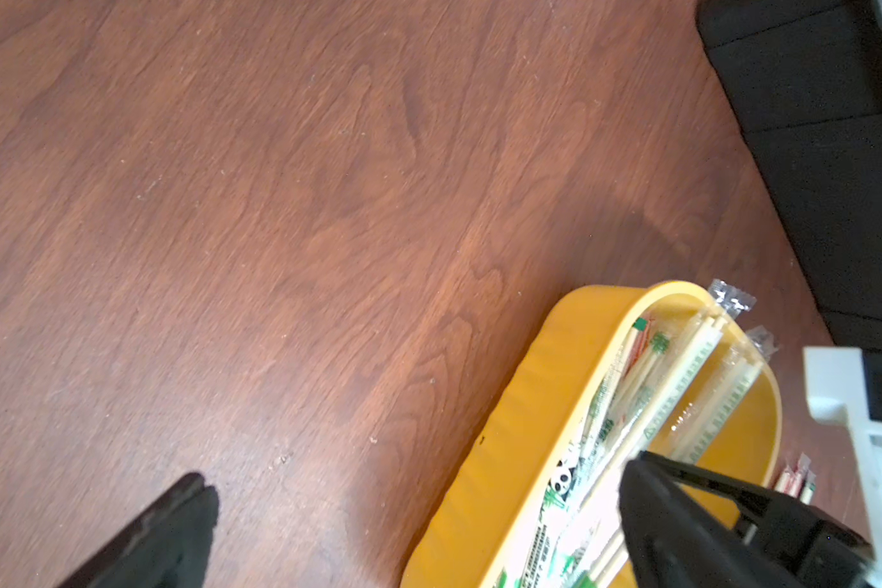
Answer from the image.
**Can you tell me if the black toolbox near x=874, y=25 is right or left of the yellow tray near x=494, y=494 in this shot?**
right

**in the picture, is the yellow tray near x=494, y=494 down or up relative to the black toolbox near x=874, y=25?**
down

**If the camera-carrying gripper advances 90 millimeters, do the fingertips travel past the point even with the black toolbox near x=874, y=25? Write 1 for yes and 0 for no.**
0

